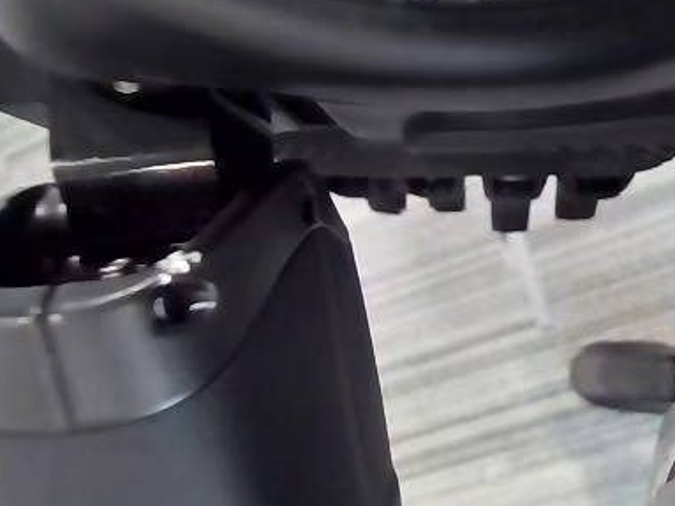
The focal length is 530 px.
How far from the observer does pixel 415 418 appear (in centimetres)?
65.4

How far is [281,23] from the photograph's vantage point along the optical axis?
5.0cm

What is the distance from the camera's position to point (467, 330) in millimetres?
629

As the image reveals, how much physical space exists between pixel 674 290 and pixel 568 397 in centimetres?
16.8

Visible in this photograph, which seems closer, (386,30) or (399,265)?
(386,30)

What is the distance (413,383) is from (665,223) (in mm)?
350

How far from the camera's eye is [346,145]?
0.237ft

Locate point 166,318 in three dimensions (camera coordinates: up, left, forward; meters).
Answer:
(-0.006, 0.015, 0.051)

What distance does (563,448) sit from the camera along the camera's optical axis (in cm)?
57.9

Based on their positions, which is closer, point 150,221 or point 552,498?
point 150,221

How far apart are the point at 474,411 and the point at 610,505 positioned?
0.176m

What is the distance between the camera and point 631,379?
1.701ft

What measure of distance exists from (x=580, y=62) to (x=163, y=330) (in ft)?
0.155

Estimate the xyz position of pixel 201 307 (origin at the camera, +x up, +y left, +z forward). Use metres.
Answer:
(-0.005, 0.012, 0.053)

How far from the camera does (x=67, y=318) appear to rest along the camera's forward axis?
1.94 inches

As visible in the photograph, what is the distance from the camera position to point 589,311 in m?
0.569

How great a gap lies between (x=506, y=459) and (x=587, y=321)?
7.36 inches

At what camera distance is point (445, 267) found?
0.643m

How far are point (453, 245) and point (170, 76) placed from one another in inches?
23.71

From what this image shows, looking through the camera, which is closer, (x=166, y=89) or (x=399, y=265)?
(x=166, y=89)

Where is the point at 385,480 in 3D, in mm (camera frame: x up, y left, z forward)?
(-33, -7, 79)
